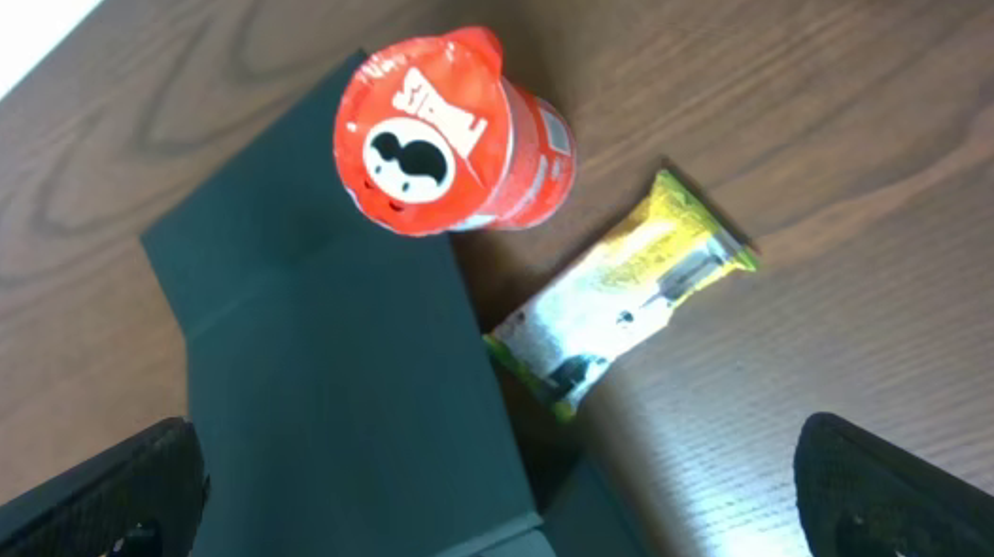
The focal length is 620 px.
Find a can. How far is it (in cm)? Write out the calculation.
Pixel: (454, 146)
Edge pixels: (446, 34), (460, 228)
Size in pixels = sqrt((460 - 446)^2 + (228 - 34)^2) = 195 px
Actual size: about 6.7 cm
Distance from the camera = focal length * actual size / size in pixels = 620 * 6.7 / 195 = 21.3 cm
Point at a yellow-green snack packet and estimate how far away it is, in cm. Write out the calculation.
Pixel: (669, 250)
Edge pixels: (532, 387), (712, 215)
Size in pixels = sqrt((712 - 532)^2 + (387 - 215)^2) = 249 px
Actual size: about 11.4 cm
Distance from the camera = focal length * actual size / size in pixels = 620 * 11.4 / 249 = 28.4 cm
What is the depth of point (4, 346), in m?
0.453
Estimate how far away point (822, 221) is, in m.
0.261
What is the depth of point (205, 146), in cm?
37.9
